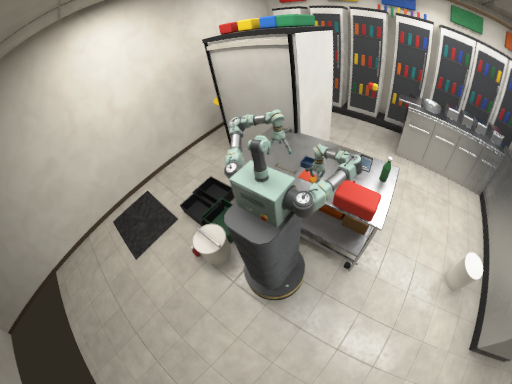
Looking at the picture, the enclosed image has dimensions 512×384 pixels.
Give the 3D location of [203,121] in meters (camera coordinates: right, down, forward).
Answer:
(-1.020, -1.370, 3.703)

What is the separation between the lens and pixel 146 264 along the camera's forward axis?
2126mm

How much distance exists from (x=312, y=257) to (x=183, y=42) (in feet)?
12.05

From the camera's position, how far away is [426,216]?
1.97 metres

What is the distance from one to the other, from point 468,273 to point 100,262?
4.40 m

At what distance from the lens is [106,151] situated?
2.43 m

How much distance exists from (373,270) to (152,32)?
423.0cm

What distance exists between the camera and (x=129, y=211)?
2766 millimetres

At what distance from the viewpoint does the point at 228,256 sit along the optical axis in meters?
2.07

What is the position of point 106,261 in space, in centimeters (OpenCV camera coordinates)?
(-209.0, 97.2, 219.1)

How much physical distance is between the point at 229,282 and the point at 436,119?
3.43 m

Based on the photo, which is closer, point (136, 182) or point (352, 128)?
point (136, 182)

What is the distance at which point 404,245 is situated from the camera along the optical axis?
71.16 inches

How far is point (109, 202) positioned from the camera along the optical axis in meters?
2.75

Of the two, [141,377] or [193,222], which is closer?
[141,377]

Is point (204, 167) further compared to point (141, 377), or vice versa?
point (204, 167)

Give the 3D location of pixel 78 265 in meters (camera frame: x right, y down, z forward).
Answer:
(-2.761, 1.143, 2.161)

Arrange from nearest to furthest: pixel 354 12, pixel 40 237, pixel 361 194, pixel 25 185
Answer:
pixel 361 194, pixel 25 185, pixel 40 237, pixel 354 12

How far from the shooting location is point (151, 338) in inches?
59.21

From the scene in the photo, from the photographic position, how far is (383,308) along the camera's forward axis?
1.43 metres

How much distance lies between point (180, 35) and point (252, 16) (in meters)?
1.90

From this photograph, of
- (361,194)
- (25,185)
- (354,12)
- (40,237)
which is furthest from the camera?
(354,12)

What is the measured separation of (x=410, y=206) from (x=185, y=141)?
381.3 cm
